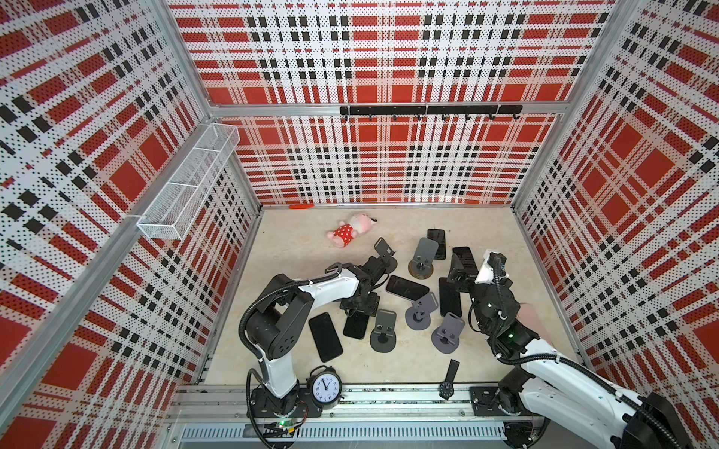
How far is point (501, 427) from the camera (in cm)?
71.7
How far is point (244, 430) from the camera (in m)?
0.715
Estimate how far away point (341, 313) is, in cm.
92.0
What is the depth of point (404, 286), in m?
0.992
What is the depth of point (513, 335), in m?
0.600
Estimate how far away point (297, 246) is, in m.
1.094
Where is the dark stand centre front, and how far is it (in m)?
(382, 339), 0.859 m
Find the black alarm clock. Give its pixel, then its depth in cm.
(324, 384), 75.3 cm
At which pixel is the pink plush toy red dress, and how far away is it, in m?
(357, 224), 1.069 m
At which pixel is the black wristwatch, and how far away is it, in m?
(446, 390), 0.766 m
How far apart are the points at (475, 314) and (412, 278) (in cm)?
35.7
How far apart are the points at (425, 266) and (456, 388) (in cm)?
37.9
